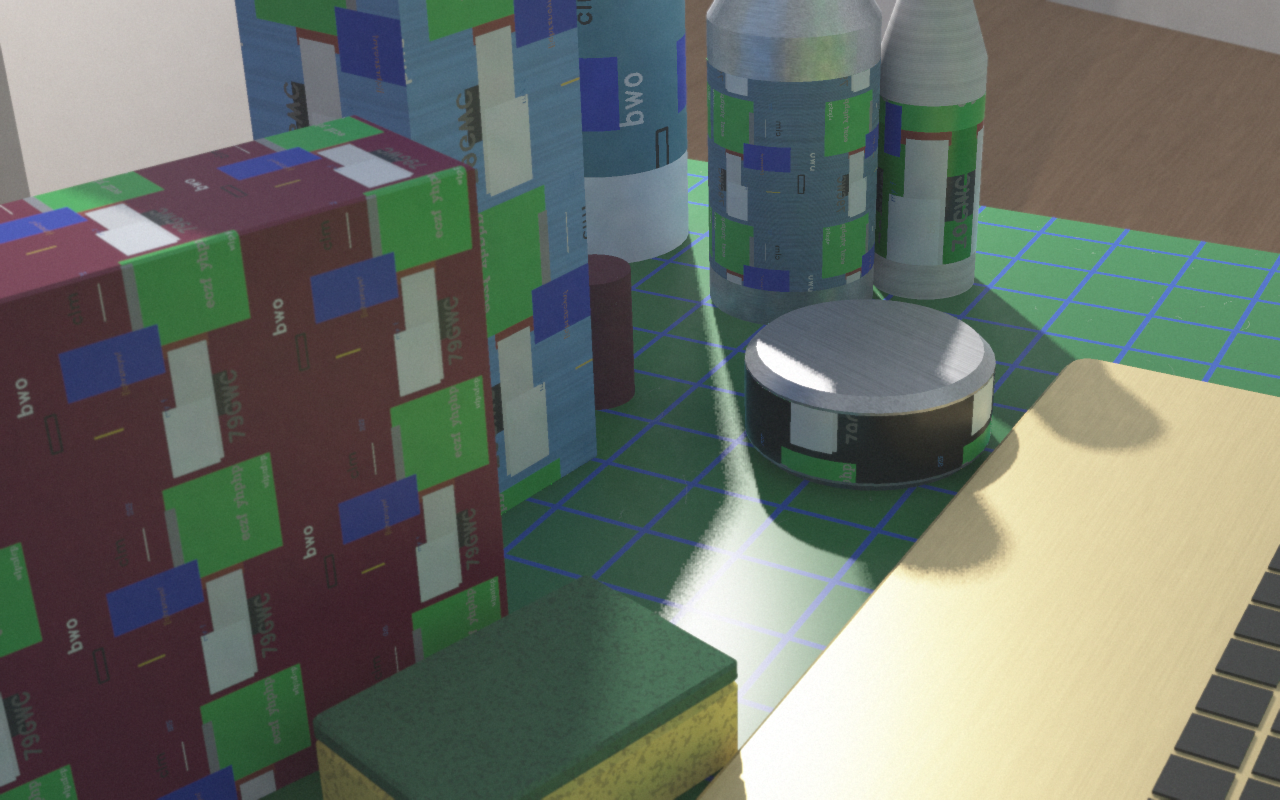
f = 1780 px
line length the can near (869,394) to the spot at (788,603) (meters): 0.081
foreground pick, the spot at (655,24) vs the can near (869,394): can near (869,394)
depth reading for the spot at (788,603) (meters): 0.530
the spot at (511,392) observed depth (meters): 0.567
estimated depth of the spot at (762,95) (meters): 0.664
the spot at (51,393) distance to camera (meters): 0.381
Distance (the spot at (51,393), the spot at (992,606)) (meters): 0.265
